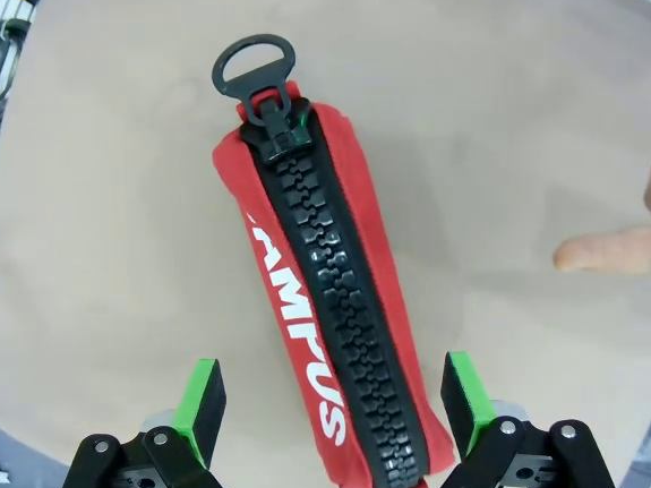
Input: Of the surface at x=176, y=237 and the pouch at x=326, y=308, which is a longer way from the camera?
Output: The surface at x=176, y=237
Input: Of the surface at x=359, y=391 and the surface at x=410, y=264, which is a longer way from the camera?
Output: The surface at x=410, y=264
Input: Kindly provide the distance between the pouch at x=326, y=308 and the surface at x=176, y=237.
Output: 0.14 m
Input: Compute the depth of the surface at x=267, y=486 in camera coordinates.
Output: 0.27 m
